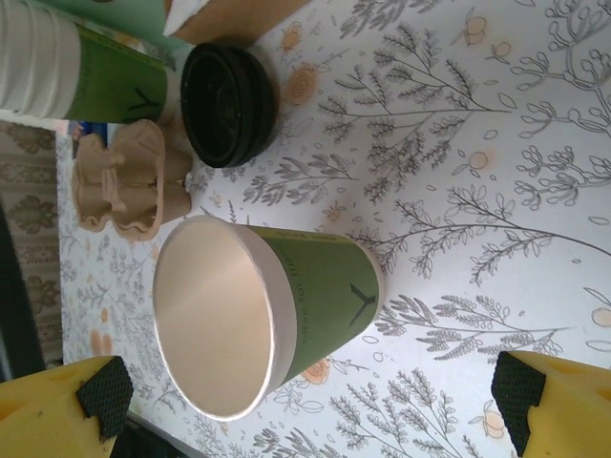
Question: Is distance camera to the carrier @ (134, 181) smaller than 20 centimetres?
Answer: Nope.

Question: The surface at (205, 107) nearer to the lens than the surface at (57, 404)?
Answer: Nope.

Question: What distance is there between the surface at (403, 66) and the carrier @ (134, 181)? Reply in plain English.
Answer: Straight line: 29 centimetres.

